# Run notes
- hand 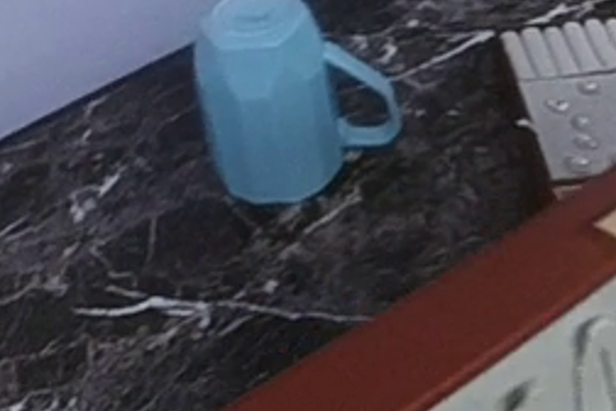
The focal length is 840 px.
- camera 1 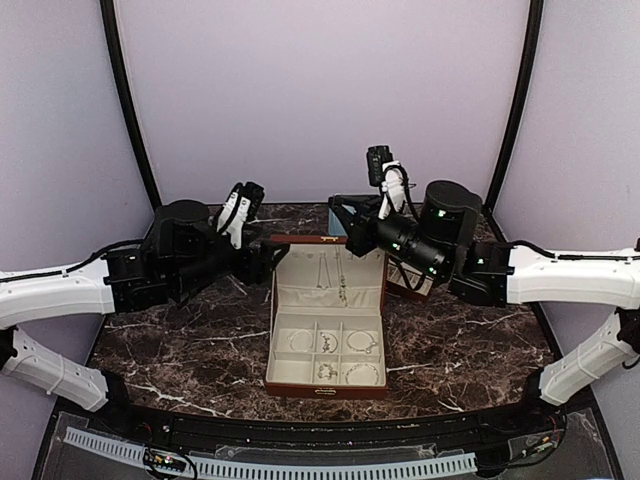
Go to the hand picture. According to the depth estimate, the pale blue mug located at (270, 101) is 44.7 cm from the camera.
